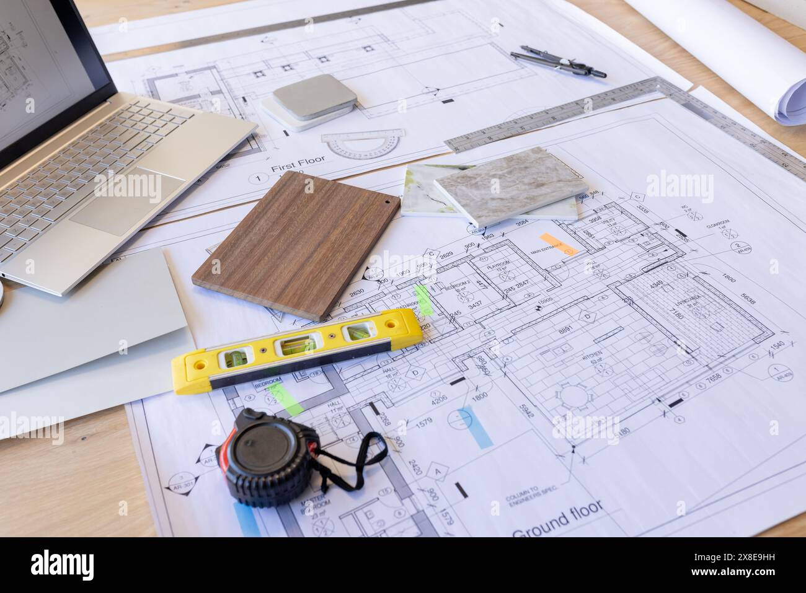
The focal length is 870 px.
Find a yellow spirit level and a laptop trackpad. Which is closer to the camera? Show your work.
Yellow spirit level: at (294, 349), depth ≈ 70.1 cm
Laptop trackpad: at (128, 200), depth ≈ 82.9 cm
Depths: 70.1 < 82.9
Closer to the camera: yellow spirit level
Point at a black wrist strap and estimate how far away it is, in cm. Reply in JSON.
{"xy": [356, 465], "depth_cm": 64.3}
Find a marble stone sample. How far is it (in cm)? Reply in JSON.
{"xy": [442, 206], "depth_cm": 84.1}
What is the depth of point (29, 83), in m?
0.83
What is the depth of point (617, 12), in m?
1.16
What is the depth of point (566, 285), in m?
0.77
